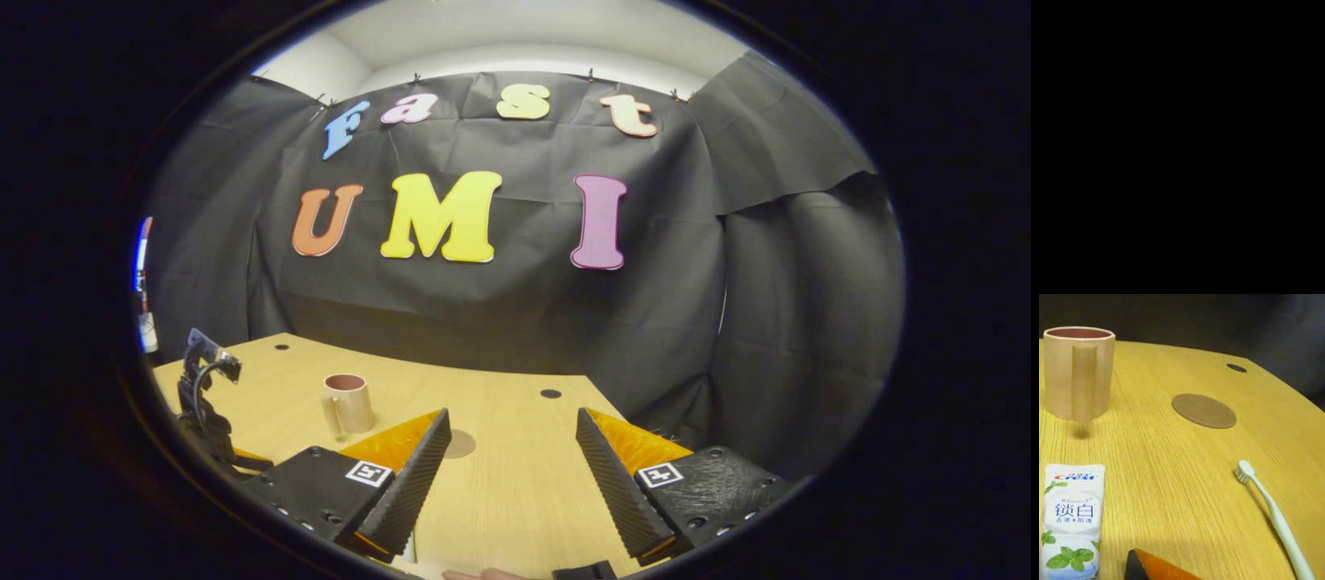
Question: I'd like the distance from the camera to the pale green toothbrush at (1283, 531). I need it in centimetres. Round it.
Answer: 21 centimetres

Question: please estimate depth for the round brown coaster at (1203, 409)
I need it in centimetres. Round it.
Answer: 36 centimetres

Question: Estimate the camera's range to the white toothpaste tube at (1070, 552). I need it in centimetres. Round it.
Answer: 13 centimetres

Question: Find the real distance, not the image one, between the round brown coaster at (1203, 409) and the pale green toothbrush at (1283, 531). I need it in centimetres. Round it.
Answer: 21 centimetres

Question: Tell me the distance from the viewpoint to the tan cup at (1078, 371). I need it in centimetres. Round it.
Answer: 21 centimetres

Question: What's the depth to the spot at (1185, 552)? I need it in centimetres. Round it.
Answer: 17 centimetres

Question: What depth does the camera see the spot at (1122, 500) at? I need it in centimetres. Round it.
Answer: 19 centimetres

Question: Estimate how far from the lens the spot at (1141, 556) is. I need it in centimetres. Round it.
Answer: 13 centimetres

